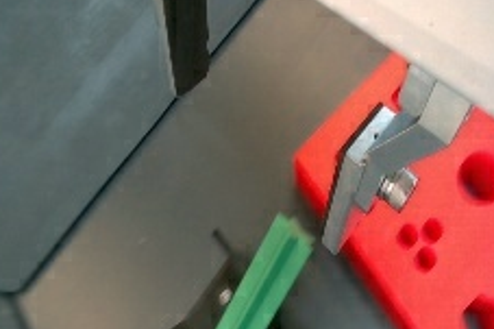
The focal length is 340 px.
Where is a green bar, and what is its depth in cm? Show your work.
Location: (283, 253)
Edge pixels: (229, 305), (265, 325)
Span in the image = √((265 − 229)² + (325 − 305)²) = 41 px
Physical span ≈ 3.4 cm
Distance = focal length × physical span / span in the image = 340 × 3.4 / 41 = 28.2 cm
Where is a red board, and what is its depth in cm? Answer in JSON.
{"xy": [451, 260], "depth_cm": 28.4}
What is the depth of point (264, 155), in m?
0.398
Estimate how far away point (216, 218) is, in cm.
39.1
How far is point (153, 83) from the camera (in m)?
0.425
